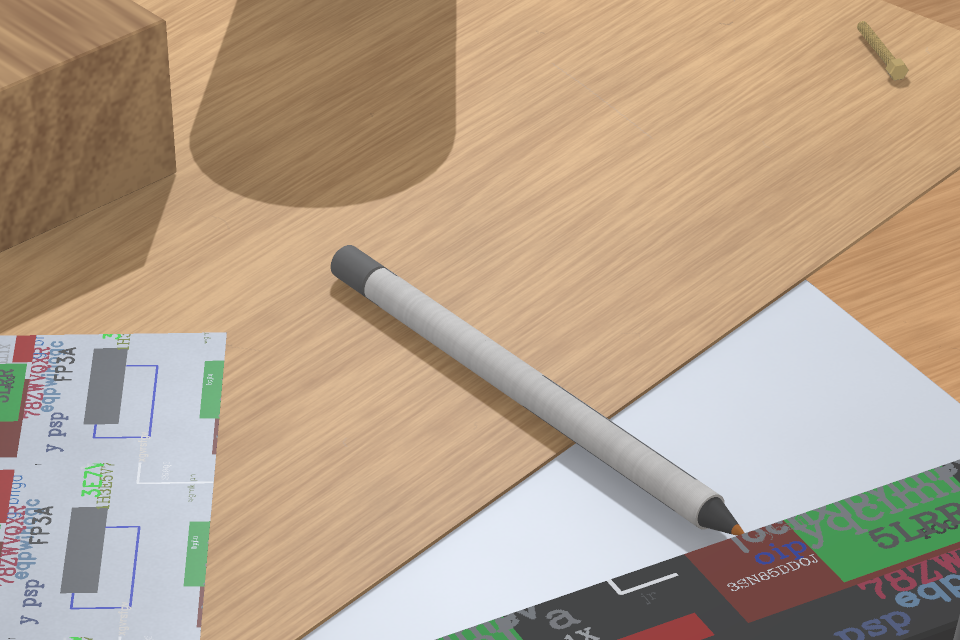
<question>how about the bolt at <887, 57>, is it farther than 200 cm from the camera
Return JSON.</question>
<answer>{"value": false}</answer>
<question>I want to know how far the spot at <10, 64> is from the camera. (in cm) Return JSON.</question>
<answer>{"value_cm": 87.8}</answer>
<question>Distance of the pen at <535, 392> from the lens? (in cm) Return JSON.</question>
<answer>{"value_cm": 82.9}</answer>
